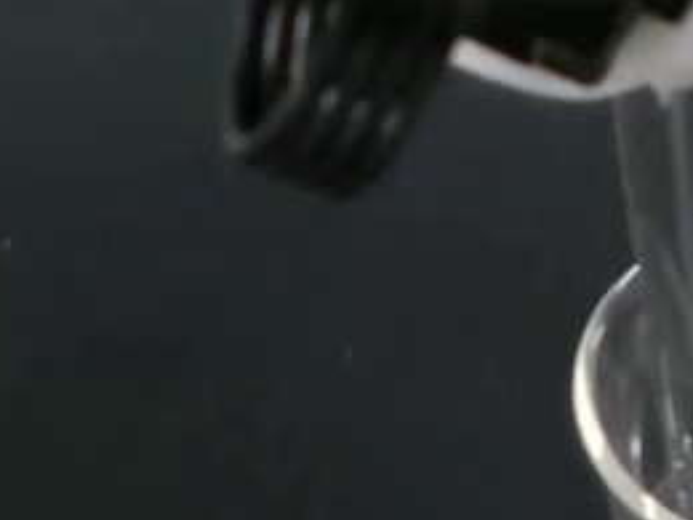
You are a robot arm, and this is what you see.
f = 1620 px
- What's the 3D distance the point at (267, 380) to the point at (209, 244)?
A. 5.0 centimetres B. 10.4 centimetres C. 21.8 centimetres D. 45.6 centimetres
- A. 5.0 centimetres
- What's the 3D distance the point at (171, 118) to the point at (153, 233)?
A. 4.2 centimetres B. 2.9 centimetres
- A. 4.2 centimetres
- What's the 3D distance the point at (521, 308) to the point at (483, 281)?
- 1.3 centimetres
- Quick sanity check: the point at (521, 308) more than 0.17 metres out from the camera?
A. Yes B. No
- A. Yes
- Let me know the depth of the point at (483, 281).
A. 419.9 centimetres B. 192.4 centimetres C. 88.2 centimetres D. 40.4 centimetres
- D. 40.4 centimetres
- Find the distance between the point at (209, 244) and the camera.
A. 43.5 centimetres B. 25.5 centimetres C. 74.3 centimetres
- A. 43.5 centimetres
